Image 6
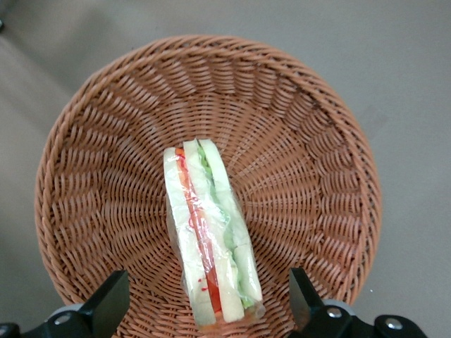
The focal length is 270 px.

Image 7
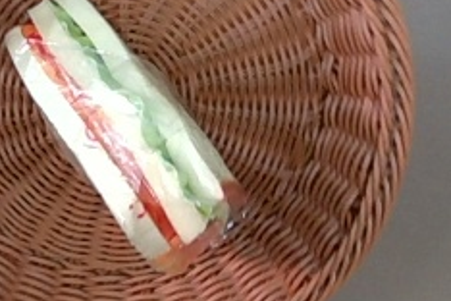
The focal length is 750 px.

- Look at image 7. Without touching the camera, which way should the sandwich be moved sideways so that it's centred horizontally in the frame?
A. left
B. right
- B
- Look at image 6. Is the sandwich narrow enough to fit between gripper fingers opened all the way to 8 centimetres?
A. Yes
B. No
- A
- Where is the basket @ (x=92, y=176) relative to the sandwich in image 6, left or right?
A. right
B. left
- B
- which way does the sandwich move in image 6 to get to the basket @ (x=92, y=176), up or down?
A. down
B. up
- B
